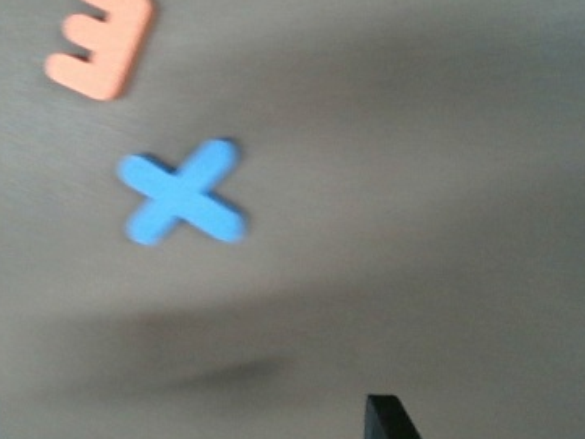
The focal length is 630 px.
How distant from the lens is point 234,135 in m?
0.15

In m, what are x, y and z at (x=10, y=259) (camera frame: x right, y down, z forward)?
(-0.074, 0.011, 0.158)

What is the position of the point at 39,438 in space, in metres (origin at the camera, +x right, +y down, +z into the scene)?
(-0.068, 0.059, 0.165)

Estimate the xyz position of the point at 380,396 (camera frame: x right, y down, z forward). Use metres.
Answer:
(0.021, 0.042, 0.157)

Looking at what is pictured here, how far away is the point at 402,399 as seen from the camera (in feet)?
0.54

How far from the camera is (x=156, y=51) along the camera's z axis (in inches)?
5.83

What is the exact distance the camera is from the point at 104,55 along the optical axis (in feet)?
0.48

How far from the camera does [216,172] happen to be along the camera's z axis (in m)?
0.15

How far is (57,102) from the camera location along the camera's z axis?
0.495 ft

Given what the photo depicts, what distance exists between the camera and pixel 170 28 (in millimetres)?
147

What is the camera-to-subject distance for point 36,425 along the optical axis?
165mm

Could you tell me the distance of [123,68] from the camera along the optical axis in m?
0.15
